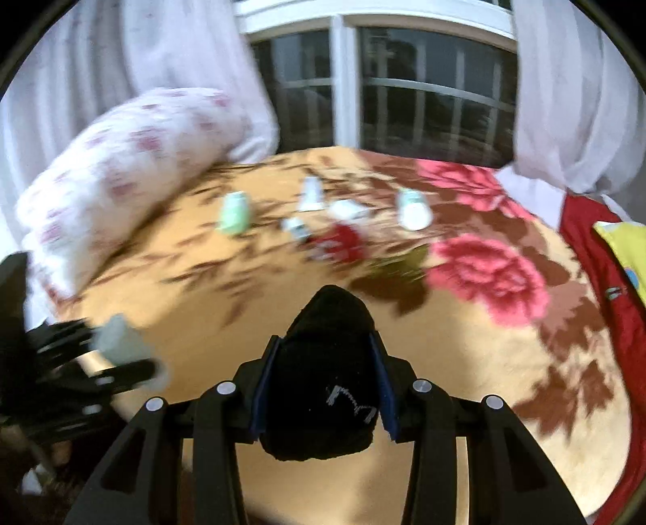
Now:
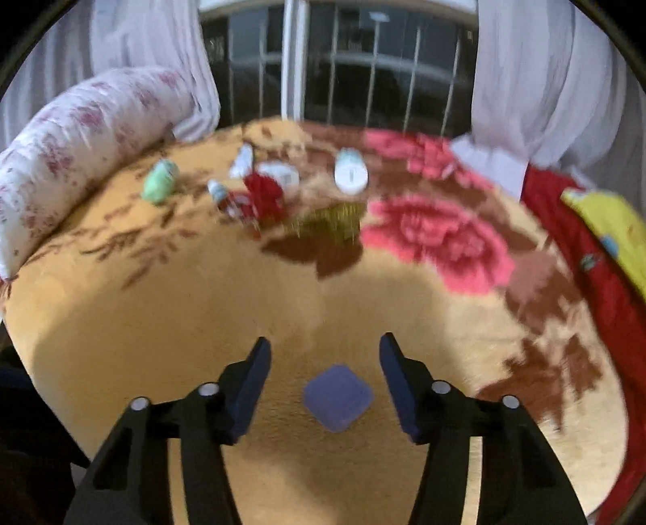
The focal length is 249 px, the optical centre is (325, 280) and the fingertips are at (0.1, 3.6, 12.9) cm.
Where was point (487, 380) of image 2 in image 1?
[515, 402]
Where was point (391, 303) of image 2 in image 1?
[450, 337]
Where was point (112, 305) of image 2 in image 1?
[216, 337]
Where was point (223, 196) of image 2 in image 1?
[304, 235]
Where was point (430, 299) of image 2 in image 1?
[479, 333]
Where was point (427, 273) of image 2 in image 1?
[480, 311]
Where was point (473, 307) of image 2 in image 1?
[513, 340]
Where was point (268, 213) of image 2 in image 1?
[349, 254]
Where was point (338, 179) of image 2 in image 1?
[402, 217]
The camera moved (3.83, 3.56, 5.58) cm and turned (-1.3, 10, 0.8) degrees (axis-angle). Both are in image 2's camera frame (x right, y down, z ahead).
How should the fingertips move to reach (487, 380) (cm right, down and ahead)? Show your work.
Match in image 1: (515, 402)
Lens distortion: too large to triangulate
Depth: about 13.9 cm
Right of the camera: about 11.6 cm
Down from the camera: about 7.1 cm
From the fingertips = (right, down, depth) - fingertips = (11.6, 7.1, 13.9) - (0.1, 3.6, 12.9) = (11.5, 3.5, 1.0) cm
Between the fingers? no
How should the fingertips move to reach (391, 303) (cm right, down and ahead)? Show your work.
Match in image 1: (450, 337)
Lens distortion: too large to triangulate
Depth: about 20.6 cm
Right of the camera: about 5.7 cm
Down from the camera: about 1.9 cm
From the fingertips = (right, down, depth) - fingertips = (5.7, 1.9, 20.6) - (0.1, 3.6, 12.9) = (5.6, -1.7, 7.7) cm
Between the fingers? no
